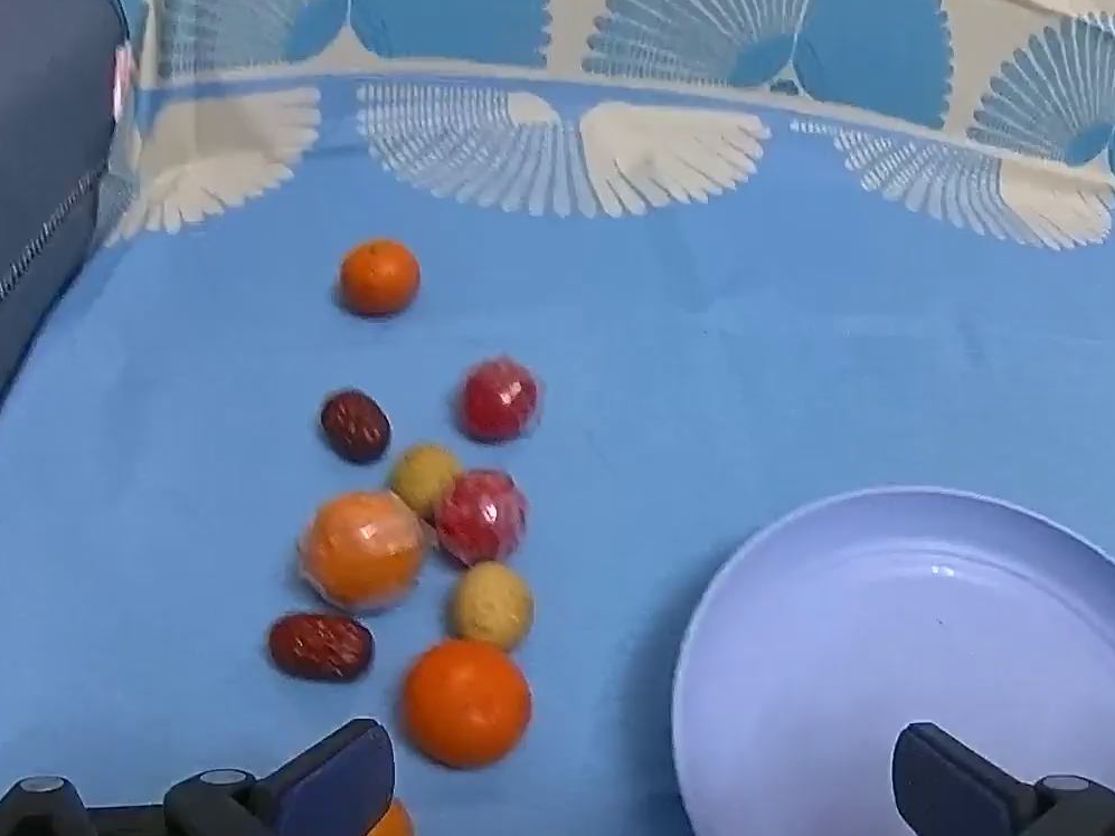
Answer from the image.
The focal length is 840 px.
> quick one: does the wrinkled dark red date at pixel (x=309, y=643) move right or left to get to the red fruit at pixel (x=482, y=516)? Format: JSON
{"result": "right"}
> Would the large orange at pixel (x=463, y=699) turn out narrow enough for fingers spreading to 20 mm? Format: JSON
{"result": false}
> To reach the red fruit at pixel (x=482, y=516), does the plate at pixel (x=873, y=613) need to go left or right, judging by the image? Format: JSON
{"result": "left"}
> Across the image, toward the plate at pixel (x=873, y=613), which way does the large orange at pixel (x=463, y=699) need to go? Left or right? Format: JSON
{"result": "right"}
